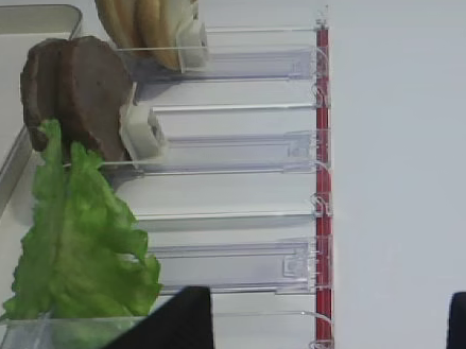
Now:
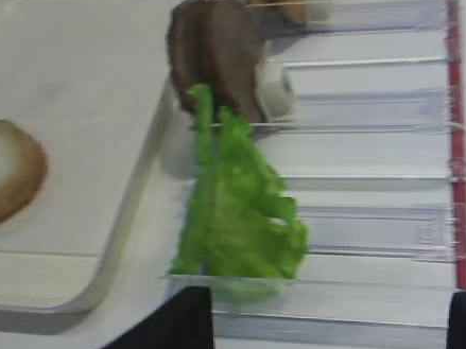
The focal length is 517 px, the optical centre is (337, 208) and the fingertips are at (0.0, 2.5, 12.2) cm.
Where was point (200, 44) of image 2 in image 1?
[58, 83]
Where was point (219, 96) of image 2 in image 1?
[75, 134]
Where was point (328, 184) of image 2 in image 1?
[194, 223]
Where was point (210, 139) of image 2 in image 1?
[55, 173]
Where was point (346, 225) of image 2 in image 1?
[211, 263]
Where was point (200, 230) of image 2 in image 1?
[44, 273]
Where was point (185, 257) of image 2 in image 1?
[21, 300]
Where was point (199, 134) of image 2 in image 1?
[42, 168]
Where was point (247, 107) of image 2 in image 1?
[107, 147]
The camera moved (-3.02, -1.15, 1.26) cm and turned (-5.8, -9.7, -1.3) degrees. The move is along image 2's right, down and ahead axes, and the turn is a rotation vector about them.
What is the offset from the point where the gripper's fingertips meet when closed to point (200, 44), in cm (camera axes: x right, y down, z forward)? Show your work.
Same point in image 1: (58, 83)
Lens distortion: small
With the camera's turn undone = (58, 83) rotated by (5.8, 9.7, 1.3) degrees = (160, 32)
Shift in x = 160 - 200 = -40 px
Pixels from centre = 160 - 337 = -177 px
Depth = (focal length * move right - pixels from centre * move ahead) / shift = (517 * (-3.02) - (-177) * 1.26) / (-40) = (-1561.34 - (-223.02)) / (-40) = -1338.32 / (-40) = 33.5 cm
Right of the camera = (x - centre x) * depth / focal length = (200 - 337) * 33.5 / 517 = -8.9 cm
Down from the camera = (y - centre y) * depth / focal length = (44 - 208) * 33.5 / 517 = -10.6 cm
From the fingertips = (right, down, depth) - fingertips = (-8.9, -10.6, 33.5) - (0.0, 2.5, 12.2) = (-8.9, -13.1, 21.3) cm
Would the fingertips close on that exact spot? no
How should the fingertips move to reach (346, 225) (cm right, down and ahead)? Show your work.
Same point in image 1: (211, 263)
Lens distortion: small
With the camera's turn undone = (211, 263) rotated by (5.8, 9.7, 1.3) degrees = (301, 208)
Shift in x = 301 - 346 = -45 px
Pixels from centre = 301 - 337 = -36 px
Depth = (focal length * move right - pixels from centre * move ahead) / shift = (517 * (-3.02) - (-36) * 1.26) / (-45) = (-1561.34 - (-45.36)) / (-45) = -1515.98 / (-45) = 33.7 cm
Right of the camera = (x - centre x) * depth / focal length = (346 - 337) * 33.7 / 517 = 0.6 cm
Down from the camera = (y - centre y) * depth / focal length = (225 - 208) * 33.7 / 517 = 1.1 cm
From the fingertips = (right, down, depth) - fingertips = (0.6, 1.1, 33.7) - (0.0, 2.5, 12.2) = (0.6, -1.4, 21.5) cm
Would the fingertips close on that exact spot? no
